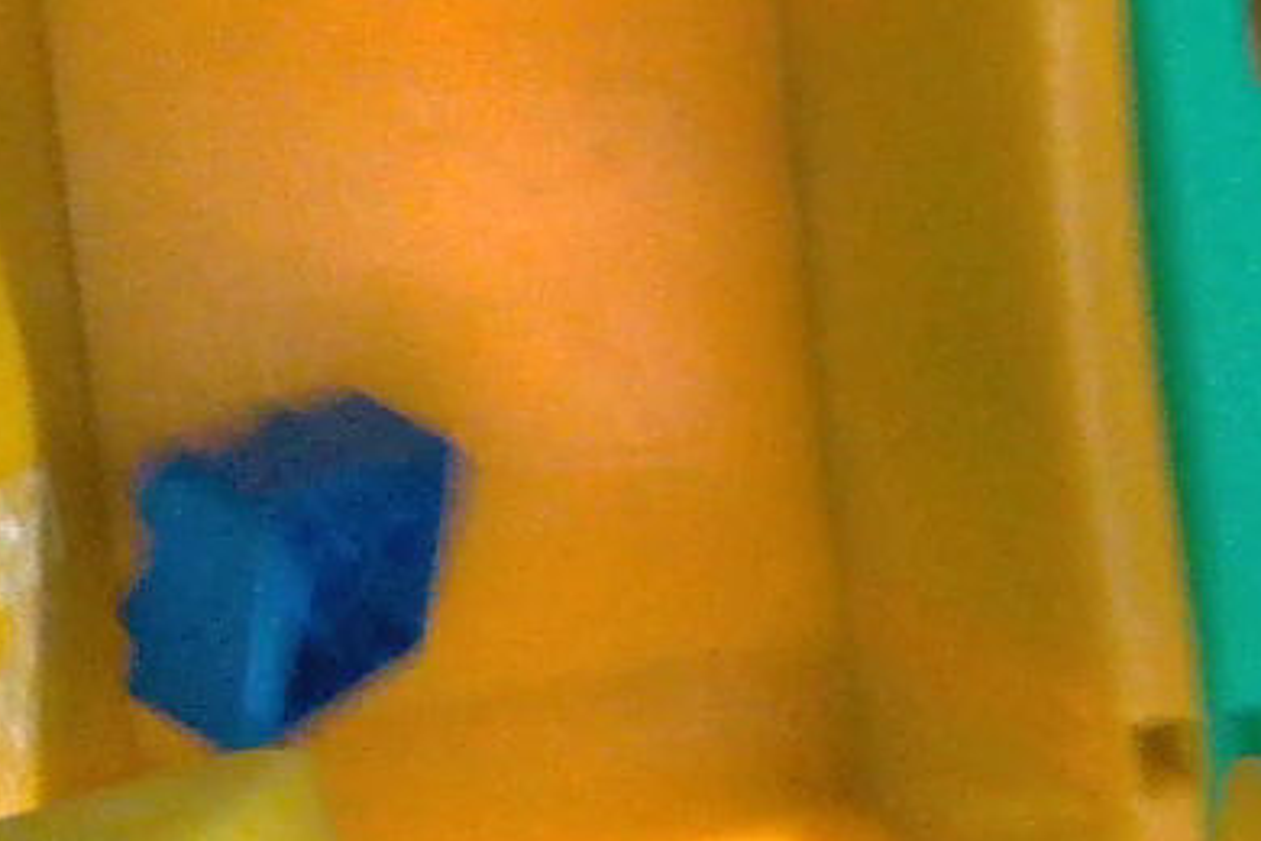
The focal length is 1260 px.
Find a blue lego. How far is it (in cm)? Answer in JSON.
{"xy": [292, 538], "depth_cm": 13.6}
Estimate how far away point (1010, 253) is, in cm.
12.3
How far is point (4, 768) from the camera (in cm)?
11.9
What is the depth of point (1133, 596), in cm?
11.6
